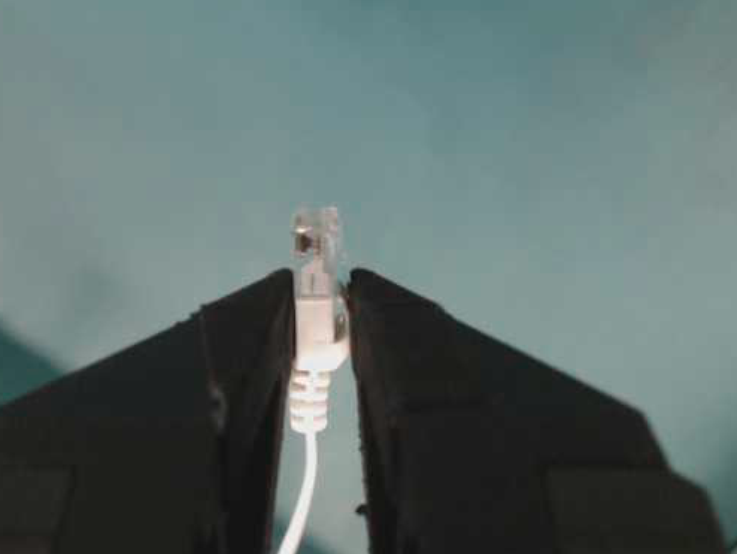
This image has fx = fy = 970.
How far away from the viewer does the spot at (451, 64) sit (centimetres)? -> About 21.9 centimetres from the camera.
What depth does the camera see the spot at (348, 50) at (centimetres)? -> The spot at (348, 50) sits about 21.8 centimetres away.
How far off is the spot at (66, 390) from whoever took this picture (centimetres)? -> Its depth is about 8.9 centimetres.
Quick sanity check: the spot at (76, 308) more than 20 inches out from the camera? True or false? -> False
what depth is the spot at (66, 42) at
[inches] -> Close to 8.6 inches.
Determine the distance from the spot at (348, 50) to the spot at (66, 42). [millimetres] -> Straight line: 64 millimetres.
